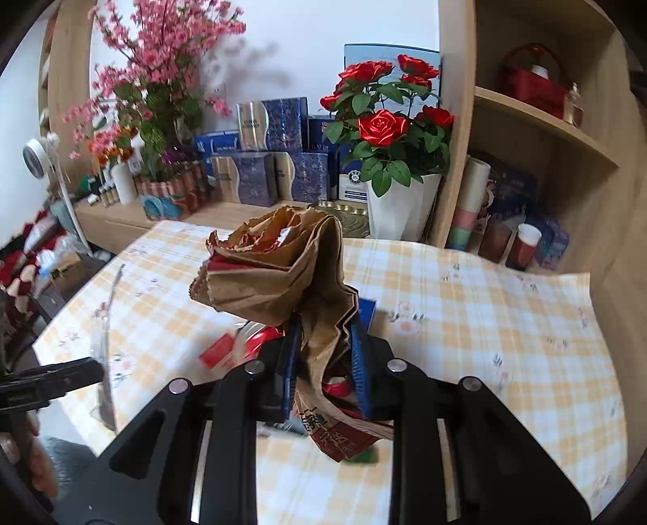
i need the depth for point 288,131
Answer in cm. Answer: 63.1 cm
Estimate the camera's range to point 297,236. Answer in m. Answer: 0.110 m
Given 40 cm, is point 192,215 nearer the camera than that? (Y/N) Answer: N
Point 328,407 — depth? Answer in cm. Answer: 9.3 cm
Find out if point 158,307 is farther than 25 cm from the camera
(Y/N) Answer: Y
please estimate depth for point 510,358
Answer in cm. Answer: 27.9 cm
